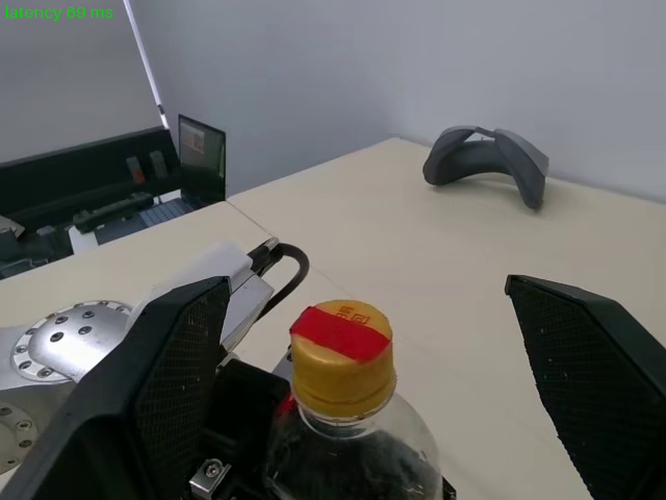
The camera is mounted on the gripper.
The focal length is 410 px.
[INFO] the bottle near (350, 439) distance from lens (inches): 4
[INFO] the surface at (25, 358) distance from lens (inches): 7
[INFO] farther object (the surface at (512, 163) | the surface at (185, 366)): surface at (512, 163)
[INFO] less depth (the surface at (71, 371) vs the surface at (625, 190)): surface at (71, 371)
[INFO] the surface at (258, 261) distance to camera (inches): 7
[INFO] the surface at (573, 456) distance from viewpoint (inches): 3
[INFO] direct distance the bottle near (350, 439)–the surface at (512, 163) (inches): 18
